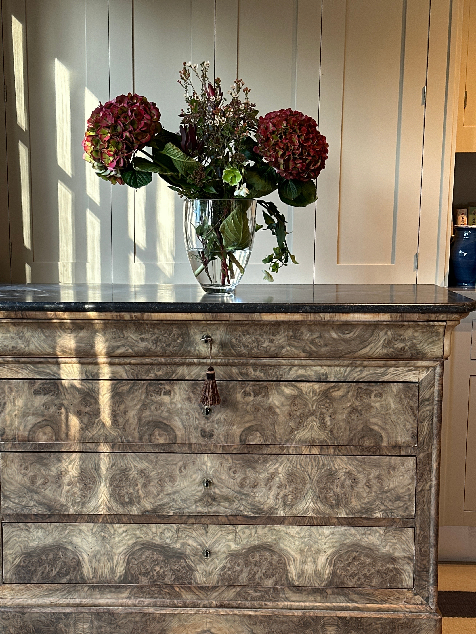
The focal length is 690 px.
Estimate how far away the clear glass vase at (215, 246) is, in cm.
203.5
